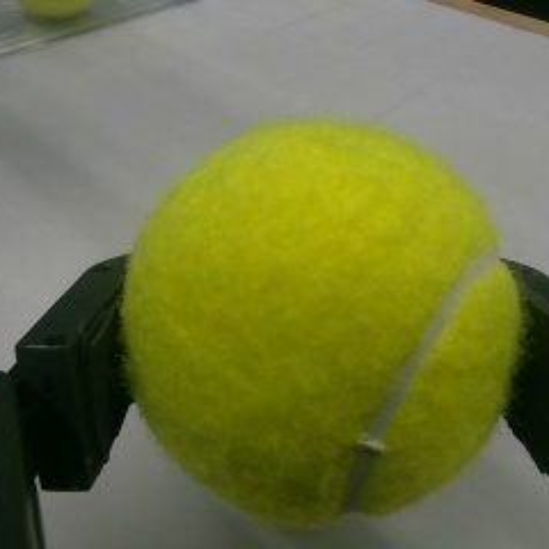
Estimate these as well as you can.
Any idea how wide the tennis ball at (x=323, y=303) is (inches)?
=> Just about 2.0 inches.
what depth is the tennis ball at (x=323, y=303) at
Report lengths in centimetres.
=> 5.3 centimetres from the camera.
